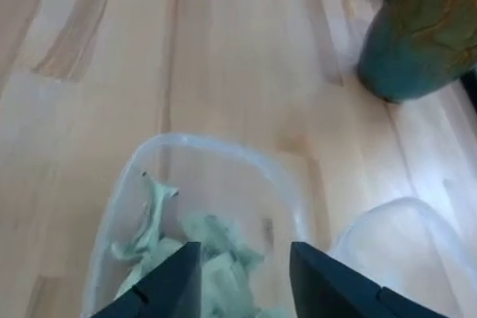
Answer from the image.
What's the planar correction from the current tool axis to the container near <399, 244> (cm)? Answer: 12.1 cm right, 7.0 cm down
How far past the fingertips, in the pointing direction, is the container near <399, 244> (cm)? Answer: ~14.4 cm
